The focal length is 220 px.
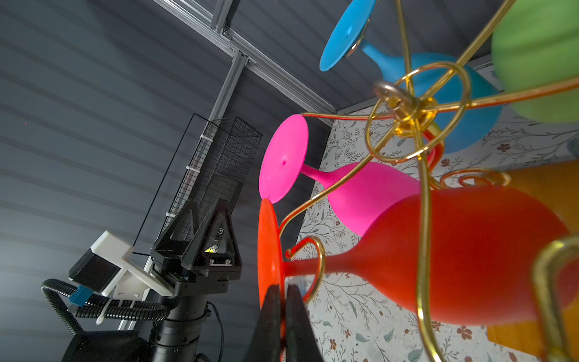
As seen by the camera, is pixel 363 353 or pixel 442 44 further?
pixel 442 44

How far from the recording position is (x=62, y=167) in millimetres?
466

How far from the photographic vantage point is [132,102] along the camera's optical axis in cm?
52.7

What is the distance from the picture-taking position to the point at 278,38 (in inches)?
22.93

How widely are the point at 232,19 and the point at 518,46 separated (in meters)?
0.616

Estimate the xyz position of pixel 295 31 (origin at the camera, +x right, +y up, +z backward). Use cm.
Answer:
(1.4, 35.8, -53.9)

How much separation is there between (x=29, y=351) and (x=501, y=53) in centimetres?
88.0

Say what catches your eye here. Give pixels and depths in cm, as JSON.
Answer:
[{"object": "rack", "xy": [411, 122], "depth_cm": 12.0}]

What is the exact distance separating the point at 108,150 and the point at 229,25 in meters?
0.444

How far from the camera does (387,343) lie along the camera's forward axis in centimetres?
38.8

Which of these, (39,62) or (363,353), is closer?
(363,353)

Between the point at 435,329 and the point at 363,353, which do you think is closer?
the point at 435,329

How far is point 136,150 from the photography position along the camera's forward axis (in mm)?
534

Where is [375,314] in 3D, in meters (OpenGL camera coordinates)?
(0.163, -0.237, -0.421)

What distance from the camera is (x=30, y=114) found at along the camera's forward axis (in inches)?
17.20

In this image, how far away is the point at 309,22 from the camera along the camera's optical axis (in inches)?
19.91

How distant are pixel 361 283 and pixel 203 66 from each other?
670mm

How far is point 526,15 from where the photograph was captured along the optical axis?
5.66 inches
